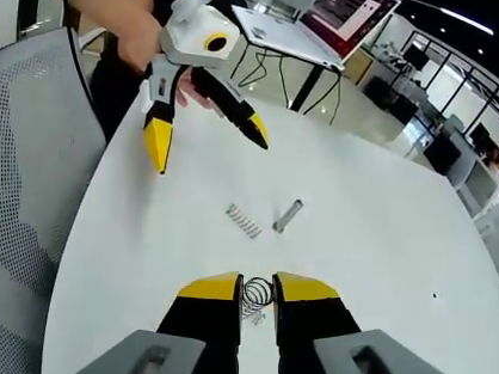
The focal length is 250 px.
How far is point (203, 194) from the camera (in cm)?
33.7
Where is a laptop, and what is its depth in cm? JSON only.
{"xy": [346, 12], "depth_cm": 58.1}
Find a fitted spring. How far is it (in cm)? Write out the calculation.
Pixel: (247, 226)
Edges: (229, 206), (257, 234)
Size in pixels = sqrt((257 - 229)**2 + (234 - 206)**2) = 40 px
True size ~ 5.3 cm
Depth = focal length * true size / size in pixels = 250 * 5.3 / 40 = 33.1 cm
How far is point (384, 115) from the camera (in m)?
4.070
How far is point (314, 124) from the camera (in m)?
0.671
